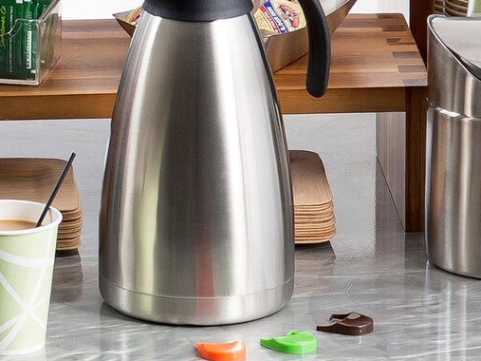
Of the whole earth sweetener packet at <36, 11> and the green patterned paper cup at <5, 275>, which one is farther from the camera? whole earth sweetener packet
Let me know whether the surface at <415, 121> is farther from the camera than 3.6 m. no
